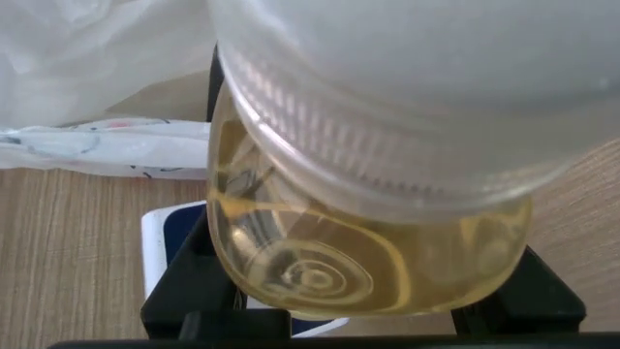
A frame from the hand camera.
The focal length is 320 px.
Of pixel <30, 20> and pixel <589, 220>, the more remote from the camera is pixel <589, 220>.
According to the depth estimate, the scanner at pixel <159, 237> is 18cm from the camera.
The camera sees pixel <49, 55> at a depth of 19cm.
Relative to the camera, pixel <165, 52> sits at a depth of 22cm.
